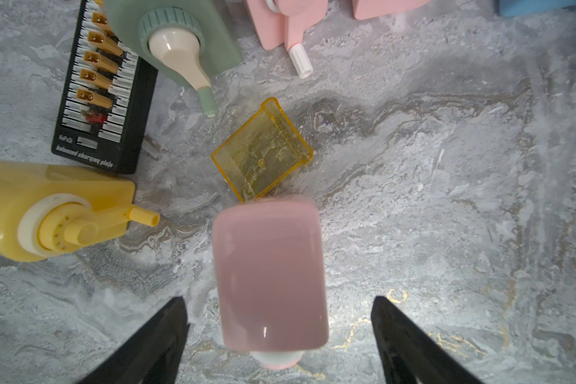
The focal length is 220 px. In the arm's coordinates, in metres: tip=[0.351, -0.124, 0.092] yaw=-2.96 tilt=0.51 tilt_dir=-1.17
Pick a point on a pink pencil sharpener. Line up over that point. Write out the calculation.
Pink pencil sharpener: pixel (265, 232)
Where the gripper would land: (281, 304)
Offset right in the picture ≈ -0.008 m
Offset up in the picture ≈ 0.031 m
Picture right, in the arm's axes = (cos(yaw), sin(yaw)) = (cos(-2.96), sin(-2.96)) = (-0.984, -0.181)
Picture up, in the arm's axes = (-sin(yaw), cos(yaw)) = (0.181, -0.984)
Move = offset right × picture right + offset up × picture up = -0.008 × (-0.984, -0.181) + 0.031 × (0.181, -0.984) = (0.013, -0.029) m
Target = tip + move = (0.351, -0.124) + (0.013, -0.029) = (0.364, -0.153) m
Length of the move = √(0.013² + (-0.029)²) = 0.032 m
Lined up already (within 0.02 m)? 0.032 ≥ 0.02, so no
